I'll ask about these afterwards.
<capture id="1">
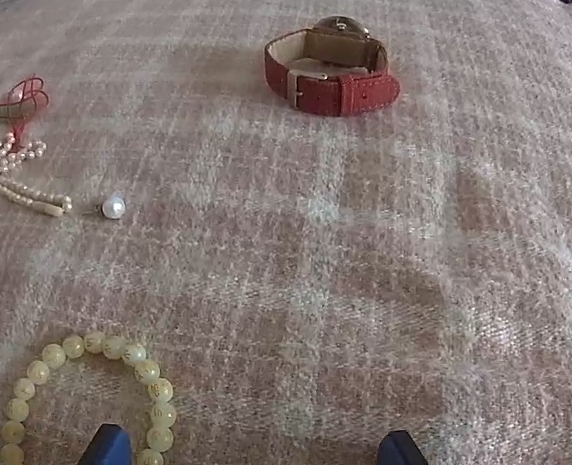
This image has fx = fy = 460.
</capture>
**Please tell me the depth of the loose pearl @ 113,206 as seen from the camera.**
6.7 in

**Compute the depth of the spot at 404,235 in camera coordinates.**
6.5 in

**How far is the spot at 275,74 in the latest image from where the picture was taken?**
8.2 in

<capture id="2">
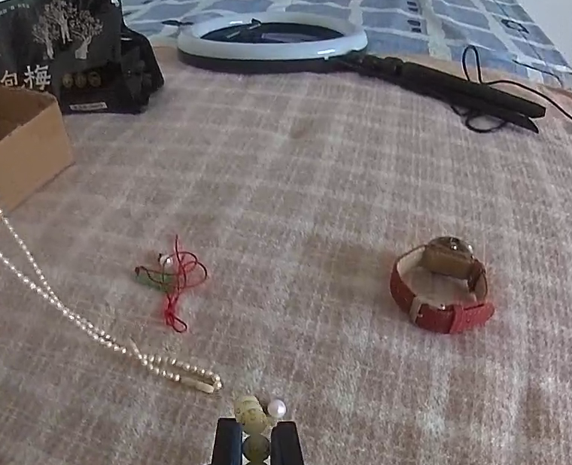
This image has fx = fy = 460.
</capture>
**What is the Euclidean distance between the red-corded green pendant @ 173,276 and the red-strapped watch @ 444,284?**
6.6 in

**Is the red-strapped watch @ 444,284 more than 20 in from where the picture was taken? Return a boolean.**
False

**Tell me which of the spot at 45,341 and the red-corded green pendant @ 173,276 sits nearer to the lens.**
The spot at 45,341

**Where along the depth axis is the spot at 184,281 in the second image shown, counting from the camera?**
10.9 in

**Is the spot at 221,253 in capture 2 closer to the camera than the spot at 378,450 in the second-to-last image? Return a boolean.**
False

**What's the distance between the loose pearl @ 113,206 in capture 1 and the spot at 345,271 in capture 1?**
3.6 in

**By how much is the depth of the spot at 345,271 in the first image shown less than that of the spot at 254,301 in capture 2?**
4.3 in

